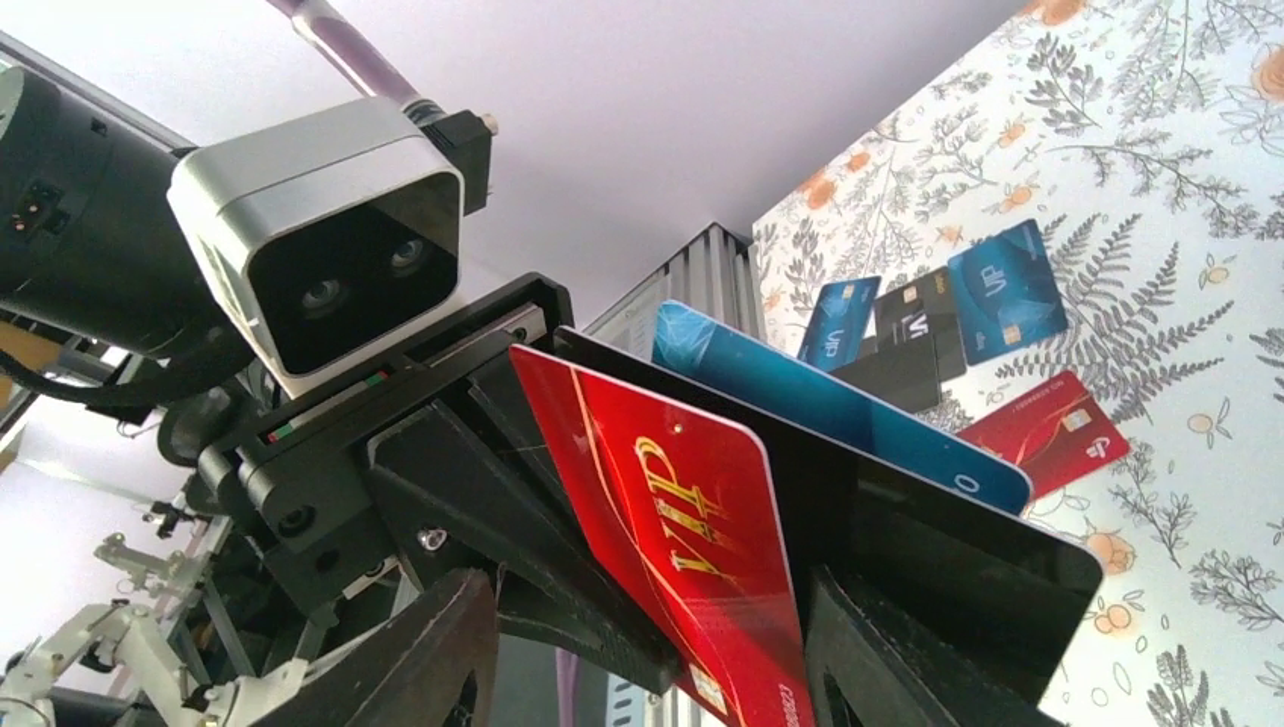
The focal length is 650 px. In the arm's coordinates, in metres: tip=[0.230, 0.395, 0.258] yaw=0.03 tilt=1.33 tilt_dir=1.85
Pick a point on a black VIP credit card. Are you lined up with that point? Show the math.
Black VIP credit card: at (894, 374)
Where the gripper would land if lowered vertically: (735, 634)
Offset right in the image: about -0.043 m (measured in the arm's xy plane; from this camera angle, the point appears right of the landing spot)
Offset up in the image: about 0.243 m
Image right, in the arm's axes = (cos(yaw), sin(yaw)) = (cos(0.03), sin(0.03)) = (1.000, 0.030)
Image up, in the arm's axes = (-sin(yaw), cos(yaw)) = (-0.030, 1.000)
Move = offset right * image right + offset up * image up = -0.043 * (1.000, 0.030) + 0.243 * (-0.030, 1.000) = (-0.050, 0.242) m
Target = tip + move = (0.230, 0.395) + (-0.050, 0.242) = (0.180, 0.637) m
Length of the move = sqrt((-0.050)^2 + 0.242^2) = 0.247 m
Lined up (within 0.02 m)? 0.247 >= 0.02, so no
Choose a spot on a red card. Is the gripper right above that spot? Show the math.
Red card: at (1050, 432)
Where the gripper would land if lowered vertically: (735, 634)
Offset right in the image: about 0.020 m
Offset up in the image: about 0.160 m
Image right, in the arm's axes = (cos(yaw), sin(yaw)) = (cos(0.03), sin(0.03)) = (1.000, 0.030)
Image up, in the arm's axes = (-sin(yaw), cos(yaw)) = (-0.030, 1.000)
Move = offset right * image right + offset up * image up = 0.020 * (1.000, 0.030) + 0.160 * (-0.030, 1.000) = (0.015, 0.161) m
Target = tip + move = (0.230, 0.395) + (0.015, 0.161) = (0.245, 0.556) m
Length of the move = sqrt(0.015^2 + 0.161^2) = 0.162 m
Lined up (within 0.02 m)? 0.162 >= 0.02, so no
